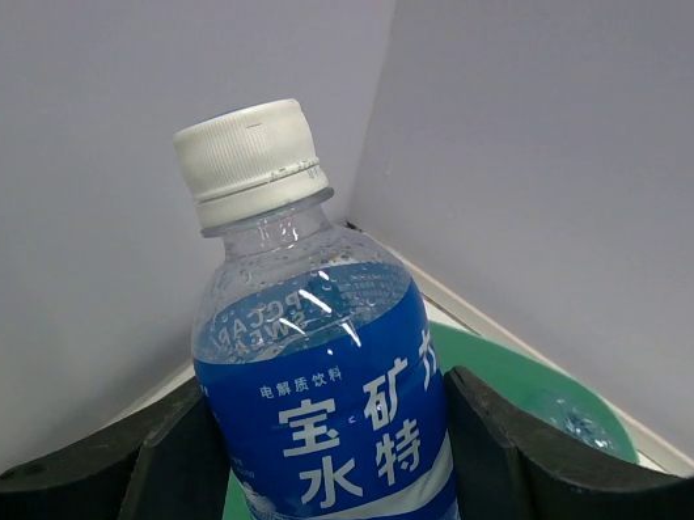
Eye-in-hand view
Nearer to camera: the mint-green bin, or the blue-labelled bottle? Format: JSON

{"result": "blue-labelled bottle"}

What's the overall length of the white cap, in cm? Format: JSON

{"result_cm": 2.8}

Not the length, the width: how wide is the white cap, in cm? Format: JSON

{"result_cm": 2.0}

